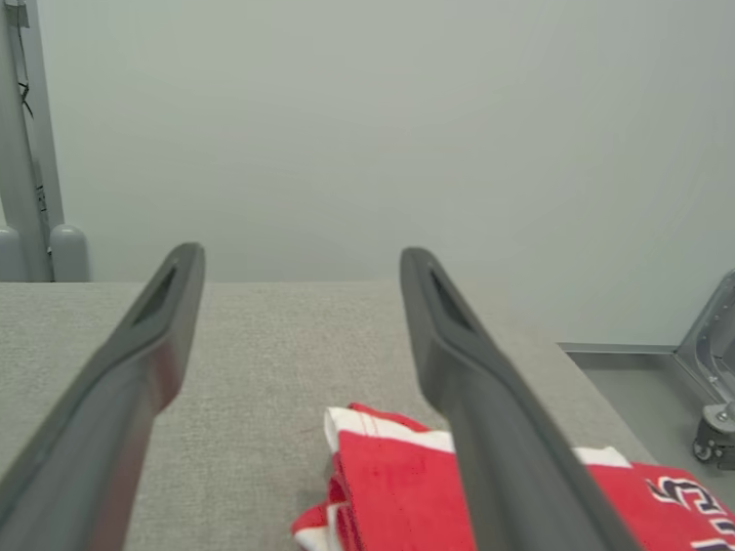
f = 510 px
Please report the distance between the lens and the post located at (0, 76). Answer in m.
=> About 0.452 m from the camera.
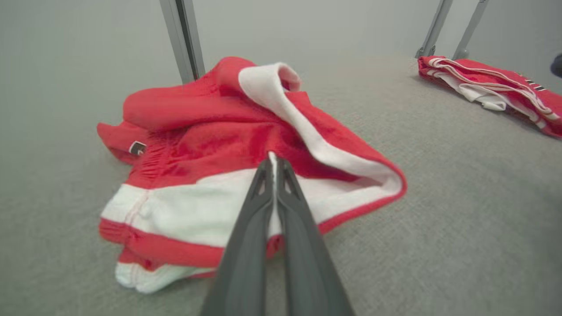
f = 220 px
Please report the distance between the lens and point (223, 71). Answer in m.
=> About 0.143 m from the camera.
